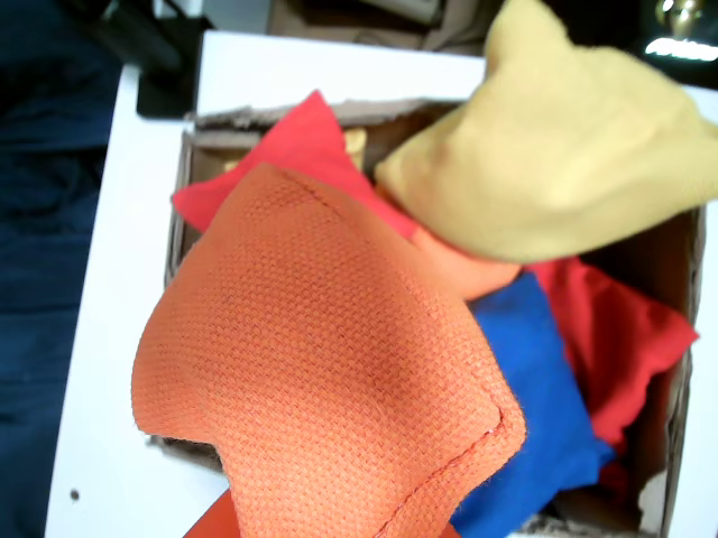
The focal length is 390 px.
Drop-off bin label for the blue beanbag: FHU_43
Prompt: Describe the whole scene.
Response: An open cardboard box sits on a white surface and holds several fabric beanbags in red, blue, yellow and orange. A large orange beanbag is close to the camera and covers part of the box. Dark blue fabric is visible along the left side.

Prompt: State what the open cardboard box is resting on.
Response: The cardboard box is resting on a white surface.

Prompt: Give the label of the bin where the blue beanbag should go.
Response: The blue beanbag should go in the bin labelled FHU_43.

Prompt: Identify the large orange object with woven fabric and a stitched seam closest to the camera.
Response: It looks like an orange fabric beanbag.

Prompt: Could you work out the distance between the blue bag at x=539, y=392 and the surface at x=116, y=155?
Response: roughly 0.271 meters

